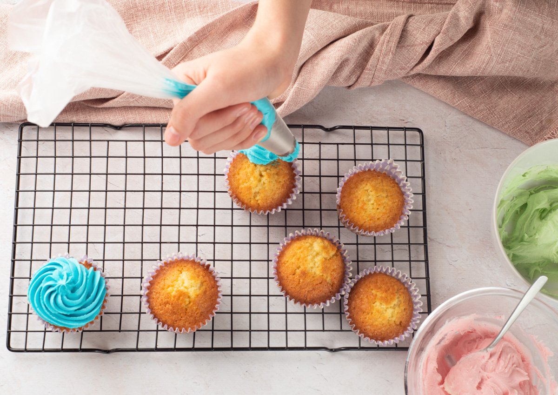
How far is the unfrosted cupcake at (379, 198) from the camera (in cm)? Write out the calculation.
Opposite edges: (336, 196), (413, 196)
Real span parallel to the image plane ≈ 6.9 cm
Apparent span = 413 - 336 = 77 px
Focal length ≈ 890 px
Depth = focal length × real span / apparent span = 890 × 6.9 / 77 = 79.8 cm
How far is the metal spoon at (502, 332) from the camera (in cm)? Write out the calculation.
Opposite edges: (447, 364), (547, 279)
Real span parallel to the image plane ≈ 10.7 cm
Apparent span = √((547 - 447)² + (364 - 279)²) = 131 px
Depth = focal length × real span / apparent span = 890 × 10.7 / 131 = 72.7 cm
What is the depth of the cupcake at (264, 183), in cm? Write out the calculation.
Opposite edges: (224, 182), (300, 182)
Real span parallel to the image plane ≈ 6.8 cm
Apparent span = 300 - 224 = 76 px
Depth = focal length × real span / apparent span = 890 × 6.8 / 76 = 79.6 cm
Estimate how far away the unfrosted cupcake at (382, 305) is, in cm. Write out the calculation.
Opposite edges: (382, 266), (382, 345)
Real span parallel to the image plane ≈ 7.0 cm
Apparent span = 345 - 266 = 79 px
Depth = focal length × real span / apparent span = 890 × 7.0 / 79 = 78.9 cm
